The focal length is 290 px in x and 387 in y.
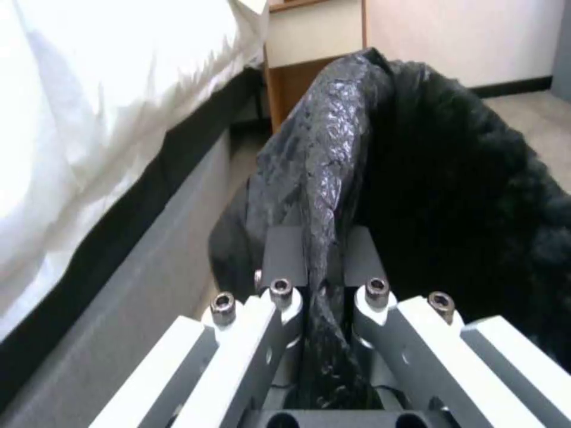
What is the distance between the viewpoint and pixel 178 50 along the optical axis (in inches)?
22.10

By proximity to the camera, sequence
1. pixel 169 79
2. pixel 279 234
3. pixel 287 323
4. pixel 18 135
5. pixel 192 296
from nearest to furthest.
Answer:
pixel 287 323
pixel 279 234
pixel 18 135
pixel 169 79
pixel 192 296

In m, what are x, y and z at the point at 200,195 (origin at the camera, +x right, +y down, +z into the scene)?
(-0.212, -0.042, 0.721)

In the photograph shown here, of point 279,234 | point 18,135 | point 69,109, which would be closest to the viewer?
point 279,234

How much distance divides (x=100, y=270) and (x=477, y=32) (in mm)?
1579

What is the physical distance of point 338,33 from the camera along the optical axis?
1085mm

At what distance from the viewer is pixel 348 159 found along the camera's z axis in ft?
0.398

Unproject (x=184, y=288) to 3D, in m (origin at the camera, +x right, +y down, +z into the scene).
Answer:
(-0.221, 0.114, 0.630)

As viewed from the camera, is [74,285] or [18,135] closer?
[18,135]

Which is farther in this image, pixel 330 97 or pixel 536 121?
pixel 536 121

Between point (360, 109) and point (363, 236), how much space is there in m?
0.045

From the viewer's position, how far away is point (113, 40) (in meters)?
0.405

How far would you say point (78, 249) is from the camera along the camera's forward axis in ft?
1.286

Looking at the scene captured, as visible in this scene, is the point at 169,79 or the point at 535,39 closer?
the point at 169,79

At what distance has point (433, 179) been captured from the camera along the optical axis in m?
0.185

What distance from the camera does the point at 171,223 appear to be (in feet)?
1.953

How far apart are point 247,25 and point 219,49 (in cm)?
25.4

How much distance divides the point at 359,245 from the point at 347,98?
0.053 m

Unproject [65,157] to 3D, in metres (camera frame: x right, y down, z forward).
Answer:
(-0.245, -0.051, 0.322)

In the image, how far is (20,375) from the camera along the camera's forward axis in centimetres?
32.3

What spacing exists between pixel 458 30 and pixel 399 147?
1457 mm

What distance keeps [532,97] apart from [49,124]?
172.0cm

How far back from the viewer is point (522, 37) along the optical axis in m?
1.274
